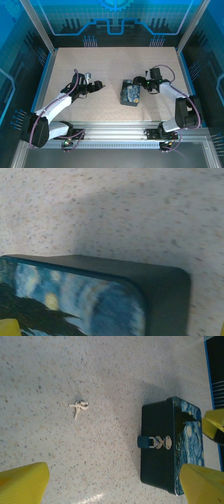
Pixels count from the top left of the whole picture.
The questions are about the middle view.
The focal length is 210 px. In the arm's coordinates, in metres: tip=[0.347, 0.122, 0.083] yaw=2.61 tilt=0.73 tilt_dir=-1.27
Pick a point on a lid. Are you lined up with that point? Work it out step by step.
Lid: pixel (79, 318)
Going straight down, the gripper lands at: (120, 328)
Error right in the picture ≈ -0.026 m
Error up in the picture ≈ 0.000 m
Picture right, in the arm's axes = (cos(yaw), sin(yaw)) = (cos(2.61), sin(2.61)) = (-0.862, 0.507)
Picture up, in the arm's axes = (-sin(yaw), cos(yaw)) = (-0.507, -0.862)
Move = error right × picture right + error up × picture up = -0.026 × (-0.862, 0.507) + 0.000 × (-0.507, -0.862) = (0.022, -0.013) m
Target = tip + move = (0.347, 0.122) + (0.022, -0.013) = (0.369, 0.109) m
Length of the move = √(0.022² + (-0.013)²) = 0.026 m
Lined up (within 0.02 m)? 0.026 ≥ 0.02, so no
